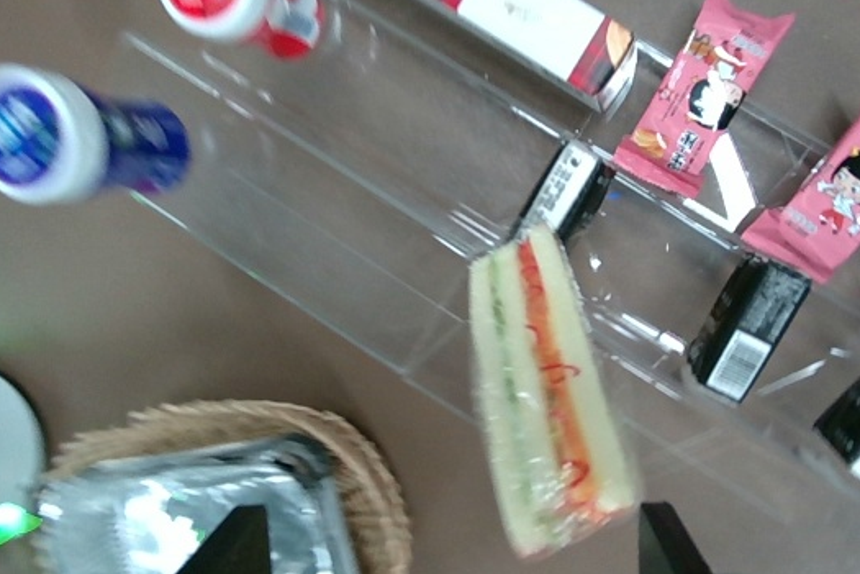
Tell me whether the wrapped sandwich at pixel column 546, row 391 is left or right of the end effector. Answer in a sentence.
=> The lateral correction needed for the wrapped sandwich at pixel column 546, row 391 is to the right.
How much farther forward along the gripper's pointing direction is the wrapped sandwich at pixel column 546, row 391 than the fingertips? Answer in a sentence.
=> The gripper's remaining advance to be level with the wrapped sandwich at pixel column 546, row 391 is 0.11 meters.
